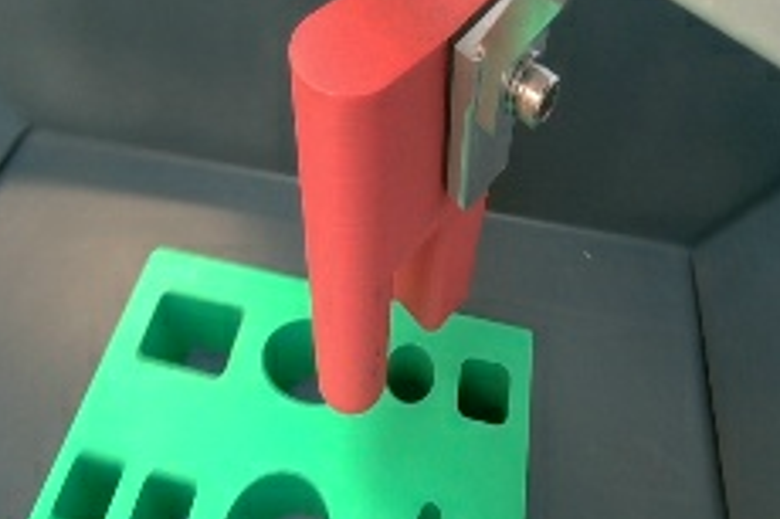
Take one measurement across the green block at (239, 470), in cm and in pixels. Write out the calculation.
Real size ≈ 23.0 cm
Edge pixels: (55, 463), (523, 483)
Apparent size = √((523 - 55)² + (483 - 463)²) = 468 px
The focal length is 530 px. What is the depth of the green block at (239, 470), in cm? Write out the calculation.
Depth = focal length · real size / apparent size = 530 · 23.0 / 468 = 26.0 cm
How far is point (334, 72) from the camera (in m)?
0.10
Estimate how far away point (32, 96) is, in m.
0.42
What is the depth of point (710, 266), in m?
0.36
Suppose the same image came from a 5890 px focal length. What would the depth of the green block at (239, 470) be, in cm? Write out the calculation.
Depth = focal length · real size / apparent size = 5890 · 23.0 / 468 = 289.5 cm
